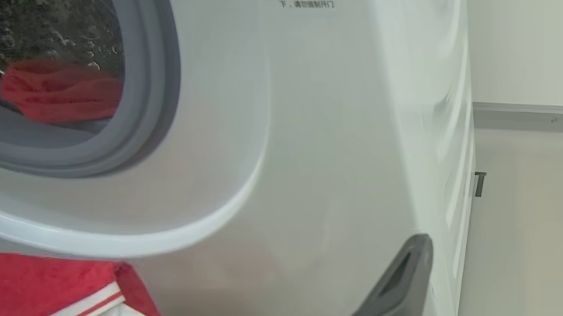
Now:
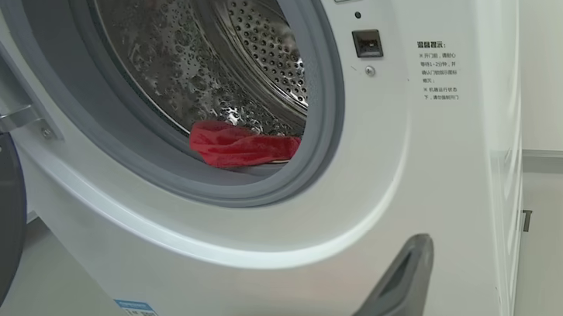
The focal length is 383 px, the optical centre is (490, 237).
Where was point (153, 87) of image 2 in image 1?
out of view
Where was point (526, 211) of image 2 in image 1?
[478, 173]
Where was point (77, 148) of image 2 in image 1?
out of view
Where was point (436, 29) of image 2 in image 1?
out of view
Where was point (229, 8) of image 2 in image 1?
out of view
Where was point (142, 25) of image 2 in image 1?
out of view
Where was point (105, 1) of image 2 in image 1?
out of view
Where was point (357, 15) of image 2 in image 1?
out of view
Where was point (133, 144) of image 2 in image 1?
out of view
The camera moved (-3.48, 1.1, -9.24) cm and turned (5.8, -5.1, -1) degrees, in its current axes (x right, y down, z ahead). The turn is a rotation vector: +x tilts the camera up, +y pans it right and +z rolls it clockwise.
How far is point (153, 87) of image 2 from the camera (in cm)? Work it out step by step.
In image 1: out of view, so can't triangulate
Depth ≈ 46.6 cm
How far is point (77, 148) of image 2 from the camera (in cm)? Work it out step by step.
In image 1: out of view, so can't triangulate
Depth ≈ 39.8 cm
